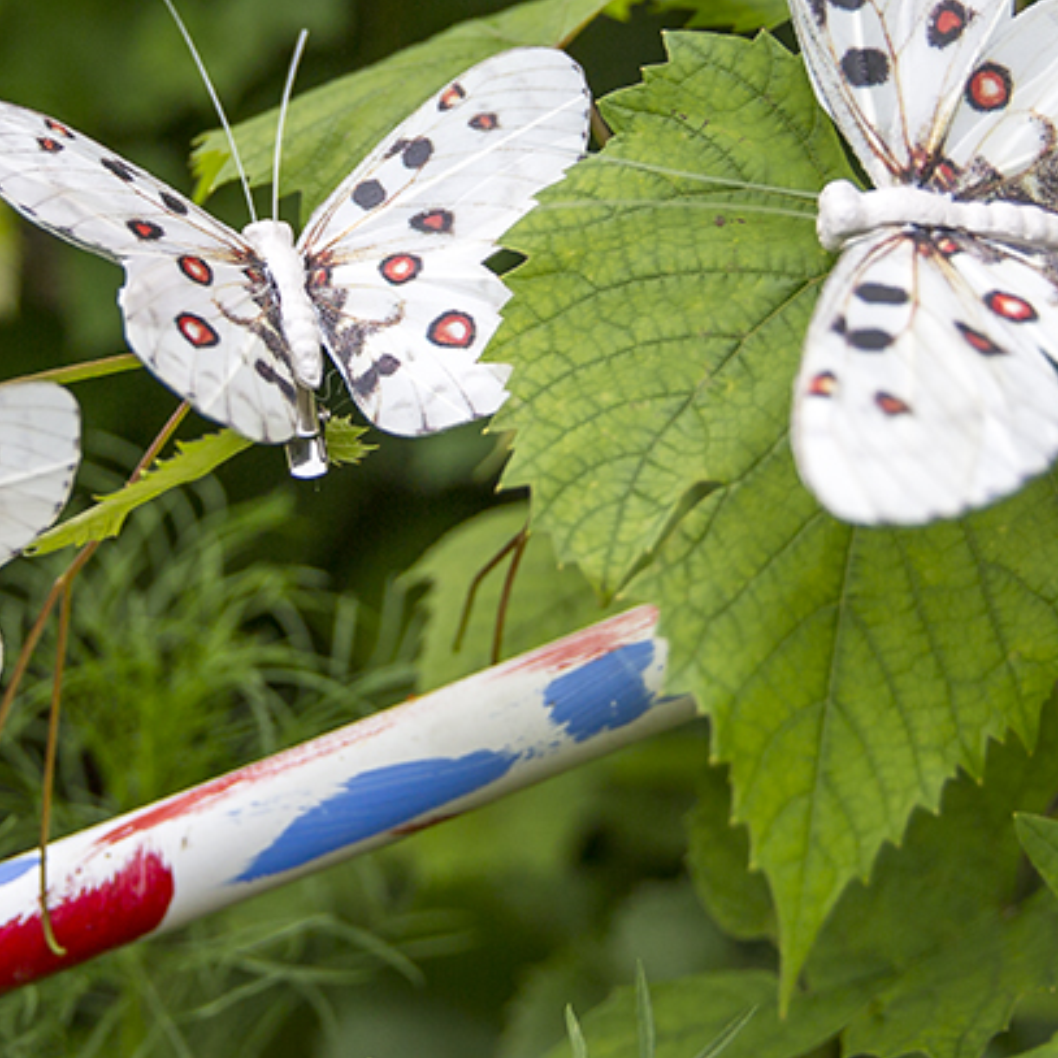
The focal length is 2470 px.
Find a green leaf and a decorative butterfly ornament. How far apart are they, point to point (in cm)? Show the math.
Green leaf: at (734, 510), depth ~ 26.4 cm
Decorative butterfly ornament: at (973, 172), depth ~ 26.7 cm
Offset in the image plane ~ 4.5 cm
Depth offset = 26.7 - 26.4 = 0.3 cm
Distance = sqrt(offset in the image plane**2 + depth offset**2) = sqrt(4.5**2 + 0.3**2) = 4.5 cm
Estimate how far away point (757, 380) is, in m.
0.267
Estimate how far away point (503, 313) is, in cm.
26.5
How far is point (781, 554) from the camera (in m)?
0.264
